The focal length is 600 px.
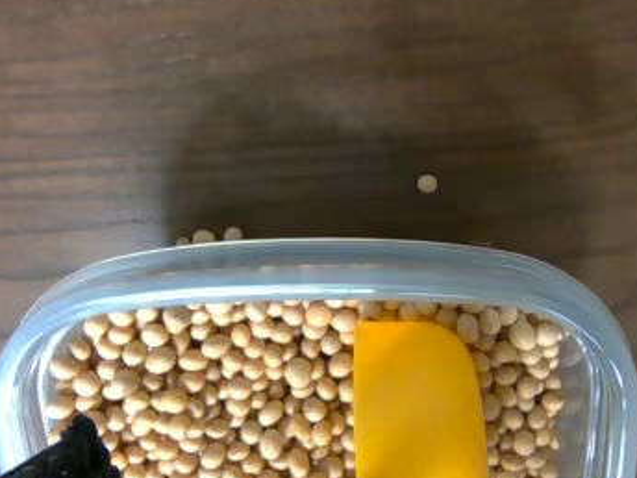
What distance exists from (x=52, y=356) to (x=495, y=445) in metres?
0.123

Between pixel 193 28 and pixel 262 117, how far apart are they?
0.111 ft

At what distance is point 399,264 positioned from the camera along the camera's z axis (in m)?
0.135

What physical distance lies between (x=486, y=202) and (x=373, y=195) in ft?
0.127

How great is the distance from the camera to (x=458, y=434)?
0.459 feet

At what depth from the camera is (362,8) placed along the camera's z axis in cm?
18.6

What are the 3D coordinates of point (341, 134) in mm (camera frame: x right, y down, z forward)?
(8, -34, 198)

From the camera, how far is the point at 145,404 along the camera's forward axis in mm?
164

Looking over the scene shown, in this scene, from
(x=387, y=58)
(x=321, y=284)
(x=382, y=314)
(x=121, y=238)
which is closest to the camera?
(x=321, y=284)

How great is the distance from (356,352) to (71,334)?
0.072m

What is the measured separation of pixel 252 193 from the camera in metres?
0.208

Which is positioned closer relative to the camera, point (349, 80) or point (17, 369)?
point (17, 369)

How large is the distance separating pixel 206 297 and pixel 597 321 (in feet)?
0.300

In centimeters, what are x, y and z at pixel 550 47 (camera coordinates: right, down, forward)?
(7.4, -6.1, 18.3)

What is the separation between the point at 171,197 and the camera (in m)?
0.211

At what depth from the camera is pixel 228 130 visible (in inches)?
7.95

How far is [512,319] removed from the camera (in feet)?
0.516

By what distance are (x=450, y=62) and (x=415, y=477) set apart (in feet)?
0.407

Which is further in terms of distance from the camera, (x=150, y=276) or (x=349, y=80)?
(x=349, y=80)

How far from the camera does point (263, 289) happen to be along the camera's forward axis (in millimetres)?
138

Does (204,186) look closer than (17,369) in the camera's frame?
No

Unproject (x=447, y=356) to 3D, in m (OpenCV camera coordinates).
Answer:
(0.033, 0.030, 0.150)

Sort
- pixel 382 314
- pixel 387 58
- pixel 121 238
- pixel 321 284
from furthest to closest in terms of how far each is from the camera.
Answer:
pixel 121 238, pixel 387 58, pixel 382 314, pixel 321 284
